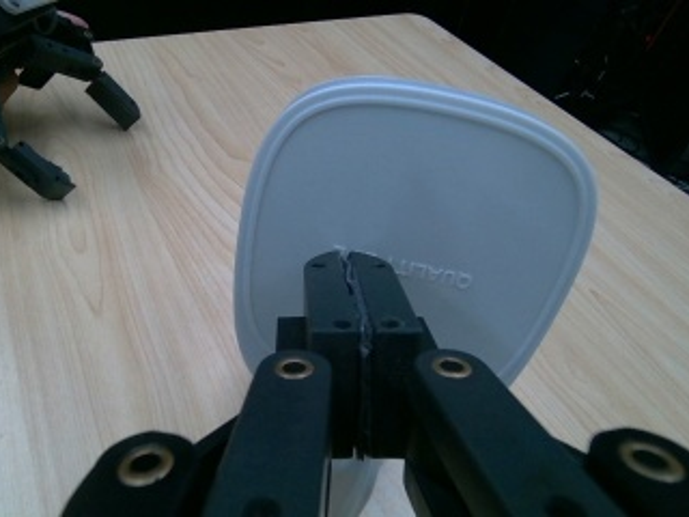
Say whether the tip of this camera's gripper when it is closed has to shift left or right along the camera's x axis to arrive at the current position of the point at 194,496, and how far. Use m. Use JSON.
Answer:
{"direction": "left", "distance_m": 0.017}

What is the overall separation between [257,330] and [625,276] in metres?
0.301

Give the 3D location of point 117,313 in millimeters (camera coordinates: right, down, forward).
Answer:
(-125, 30, 248)

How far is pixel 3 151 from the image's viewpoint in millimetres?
260

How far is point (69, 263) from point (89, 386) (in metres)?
0.083

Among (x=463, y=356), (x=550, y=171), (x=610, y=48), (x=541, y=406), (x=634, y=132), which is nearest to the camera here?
(x=463, y=356)

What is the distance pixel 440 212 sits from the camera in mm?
119

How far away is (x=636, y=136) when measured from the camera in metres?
2.016

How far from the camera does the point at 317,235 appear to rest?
0.125 meters

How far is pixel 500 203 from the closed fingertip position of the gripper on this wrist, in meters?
0.043

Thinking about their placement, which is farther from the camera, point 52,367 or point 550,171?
point 52,367

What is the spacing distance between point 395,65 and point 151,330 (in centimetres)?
39.6

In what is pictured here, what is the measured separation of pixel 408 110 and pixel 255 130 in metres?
0.305

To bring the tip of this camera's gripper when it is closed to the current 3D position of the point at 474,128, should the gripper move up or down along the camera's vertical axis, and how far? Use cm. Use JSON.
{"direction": "up", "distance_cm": 3.5}

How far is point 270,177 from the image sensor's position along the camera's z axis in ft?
0.375

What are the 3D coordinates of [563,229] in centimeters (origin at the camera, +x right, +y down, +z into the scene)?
(5.3, -0.7, 12.0)

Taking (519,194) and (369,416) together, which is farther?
(519,194)

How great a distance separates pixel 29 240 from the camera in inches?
10.52

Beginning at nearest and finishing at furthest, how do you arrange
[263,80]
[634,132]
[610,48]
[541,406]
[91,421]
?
[91,421], [541,406], [263,80], [610,48], [634,132]

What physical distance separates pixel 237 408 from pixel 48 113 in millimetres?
290

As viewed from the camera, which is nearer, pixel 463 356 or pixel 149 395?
pixel 463 356

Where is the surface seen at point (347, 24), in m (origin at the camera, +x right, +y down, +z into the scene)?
(0.003, -0.280, 0.561)

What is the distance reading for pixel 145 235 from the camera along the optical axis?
288 millimetres

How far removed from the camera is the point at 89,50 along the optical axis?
32.2 cm

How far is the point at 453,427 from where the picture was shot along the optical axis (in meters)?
0.059

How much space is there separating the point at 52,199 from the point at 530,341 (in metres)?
0.288

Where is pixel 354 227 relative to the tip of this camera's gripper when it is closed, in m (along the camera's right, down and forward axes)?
(0.003, -0.015, 0.010)
